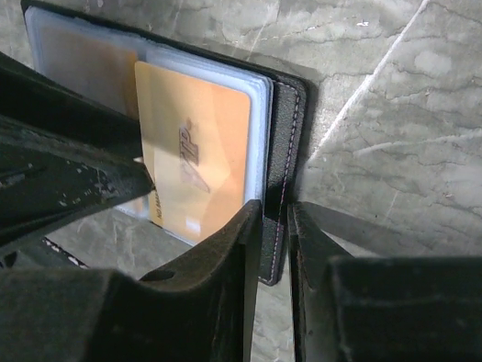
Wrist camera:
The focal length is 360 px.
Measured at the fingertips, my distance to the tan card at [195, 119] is 4.9 cm.
